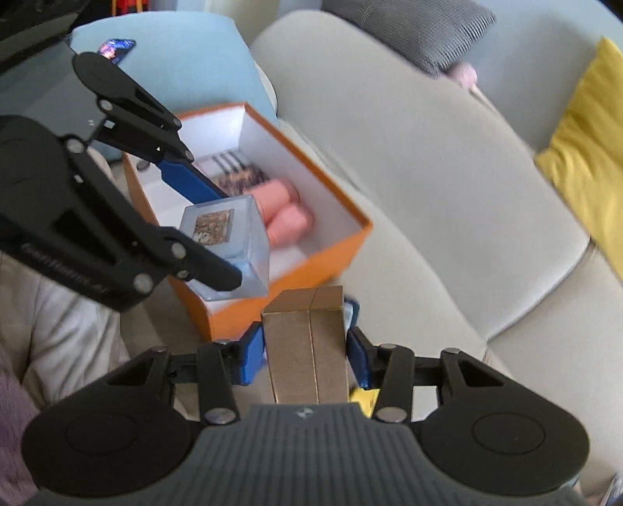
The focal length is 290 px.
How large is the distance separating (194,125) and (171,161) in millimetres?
271

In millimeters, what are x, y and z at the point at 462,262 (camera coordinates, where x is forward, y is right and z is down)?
(472, 268, 4)

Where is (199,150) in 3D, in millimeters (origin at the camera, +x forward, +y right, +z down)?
(419, -175, -172)

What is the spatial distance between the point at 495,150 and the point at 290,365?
47.1 centimetres

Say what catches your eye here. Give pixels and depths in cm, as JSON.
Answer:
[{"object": "brown box", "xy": [307, 343], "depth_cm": 12.3}]

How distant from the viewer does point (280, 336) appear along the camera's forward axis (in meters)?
0.123

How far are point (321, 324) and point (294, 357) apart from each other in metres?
0.020

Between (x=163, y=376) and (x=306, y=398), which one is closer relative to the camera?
(x=163, y=376)

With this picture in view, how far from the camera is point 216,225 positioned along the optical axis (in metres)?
0.156

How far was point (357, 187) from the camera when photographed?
57.7 centimetres

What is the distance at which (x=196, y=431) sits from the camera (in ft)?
0.167

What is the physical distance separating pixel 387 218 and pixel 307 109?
30.9 centimetres

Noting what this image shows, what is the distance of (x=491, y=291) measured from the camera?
1.461 feet

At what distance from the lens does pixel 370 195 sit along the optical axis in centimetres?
56.3

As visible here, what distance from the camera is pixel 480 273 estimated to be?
455 millimetres

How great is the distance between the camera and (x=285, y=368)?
0.410 feet

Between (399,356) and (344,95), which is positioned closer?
(399,356)

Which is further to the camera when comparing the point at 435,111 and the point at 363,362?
the point at 435,111
